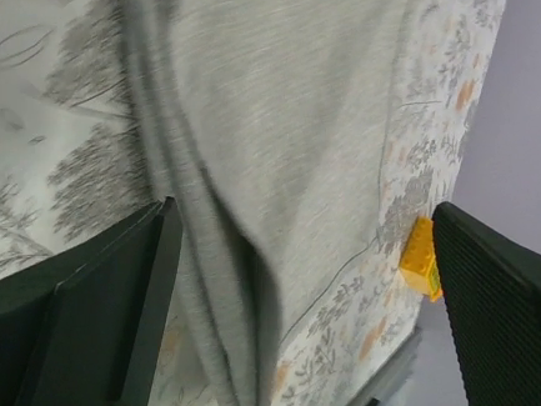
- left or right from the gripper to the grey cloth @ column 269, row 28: left
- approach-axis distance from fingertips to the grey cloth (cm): 11
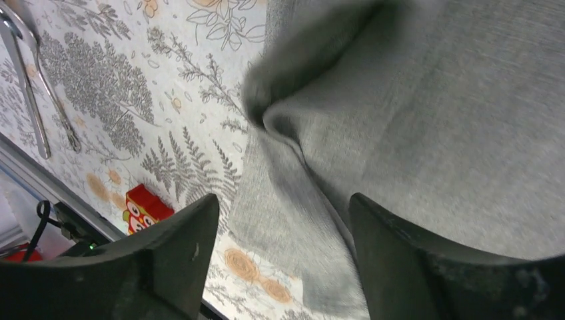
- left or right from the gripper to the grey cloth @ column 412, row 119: right
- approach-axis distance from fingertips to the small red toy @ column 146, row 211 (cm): 6
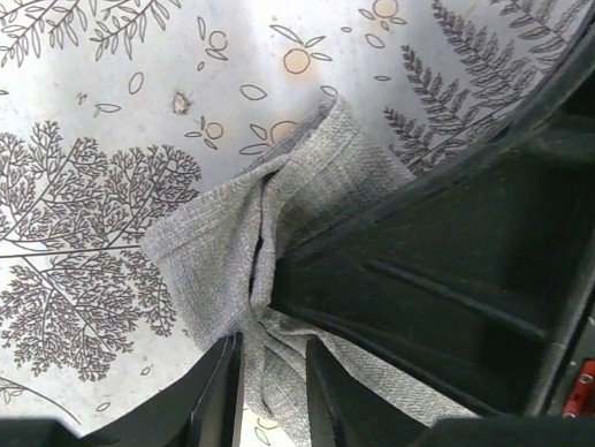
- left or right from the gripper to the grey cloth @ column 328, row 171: right
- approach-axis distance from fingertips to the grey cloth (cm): 4
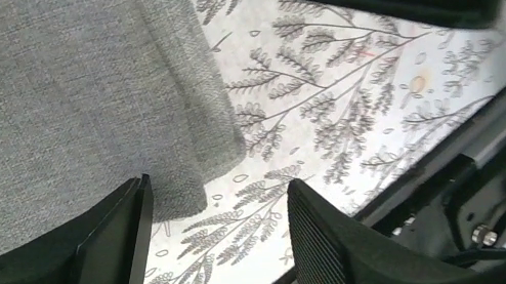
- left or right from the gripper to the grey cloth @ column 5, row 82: left
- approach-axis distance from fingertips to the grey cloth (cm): 2
